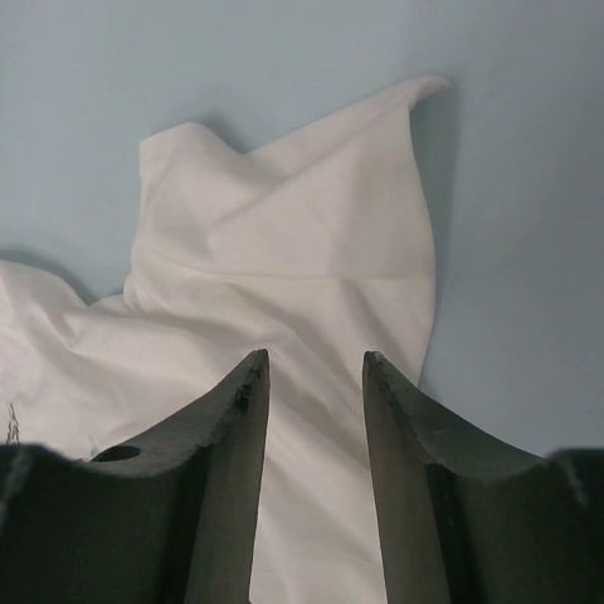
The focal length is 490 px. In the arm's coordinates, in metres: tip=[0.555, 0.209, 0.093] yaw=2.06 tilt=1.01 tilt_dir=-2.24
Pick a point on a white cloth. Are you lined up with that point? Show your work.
White cloth: pixel (290, 248)
Going straight down, the gripper lands at: (404, 345)
Gap right in the picture ≈ -0.045 m
Gap up in the picture ≈ 0.042 m
Picture right, in the arm's axes = (cos(yaw), sin(yaw)) = (cos(2.06), sin(2.06)) = (-0.470, 0.883)
Picture up, in the arm's axes = (-sin(yaw), cos(yaw)) = (-0.883, -0.470)
Move = gap right × picture right + gap up × picture up = -0.045 × (-0.470, 0.883) + 0.042 × (-0.883, -0.470) = (-0.016, -0.059) m
Goal = tip + move = (0.555, 0.209) + (-0.016, -0.059) = (0.539, 0.150) m
Length of the move = √((-0.016)² + (-0.059)²) = 0.061 m
Lined up (within 0.02 m)? 0.061 ≥ 0.02, so no
